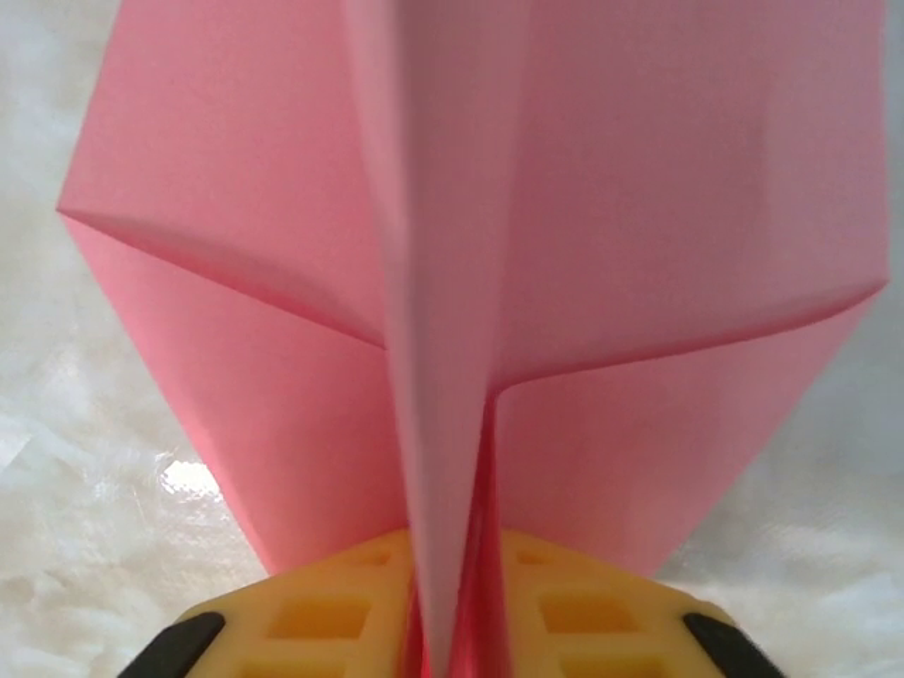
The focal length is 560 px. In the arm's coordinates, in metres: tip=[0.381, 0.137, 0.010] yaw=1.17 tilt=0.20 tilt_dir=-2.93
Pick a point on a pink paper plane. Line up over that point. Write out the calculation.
Pink paper plane: at (466, 283)
Going straight down, the gripper lands at: (456, 554)
Error right in the image ≈ 0.002 m
Error up in the image ≈ 0.046 m
Image right, in the arm's axes = (cos(yaw), sin(yaw)) = (cos(1.17), sin(1.17)) = (0.390, 0.921)
Image up, in the arm's axes = (-sin(yaw), cos(yaw)) = (-0.921, 0.390)
Move = error right · image right + error up · image up = 0.002 · (0.390, 0.921) + 0.046 · (-0.921, 0.390) = (-0.042, 0.020) m
Target = tip + move = (0.381, 0.137) + (-0.042, 0.020) = (0.339, 0.157) m
Distance to move = √((-0.042)² + 0.020²) = 0.047 m
Lined up before the move (within 0.02 m)? 0.047 ≥ 0.02, so no
